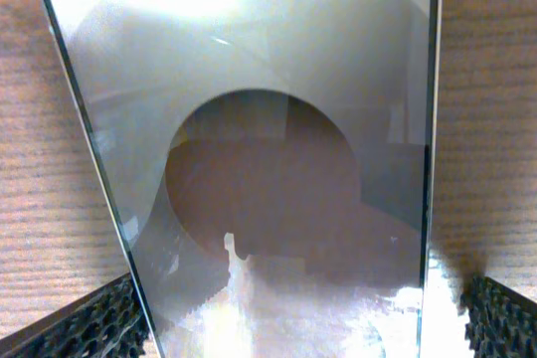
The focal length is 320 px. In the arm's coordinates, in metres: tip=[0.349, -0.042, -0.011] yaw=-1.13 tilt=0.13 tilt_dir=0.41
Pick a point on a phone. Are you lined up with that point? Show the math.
Phone: pixel (274, 179)
Going straight down, the gripper lands at: (313, 293)
Error right in the image: about -0.009 m
Error up in the image: about 0.036 m
Image right, in the arm's axes = (cos(yaw), sin(yaw)) = (cos(-1.13), sin(-1.13)) = (0.427, -0.904)
Image up, in the arm's axes = (-sin(yaw), cos(yaw)) = (0.904, 0.427)
Move = error right * image right + error up * image up = -0.009 * (0.427, -0.904) + 0.036 * (0.904, 0.427) = (0.029, 0.024) m
Goal = tip + move = (0.349, -0.042) + (0.029, 0.024) = (0.378, -0.018) m
Length of the move = sqrt(0.029^2 + 0.024^2) = 0.038 m
Lined up (within 0.02 m)? 0.038 >= 0.02, so no
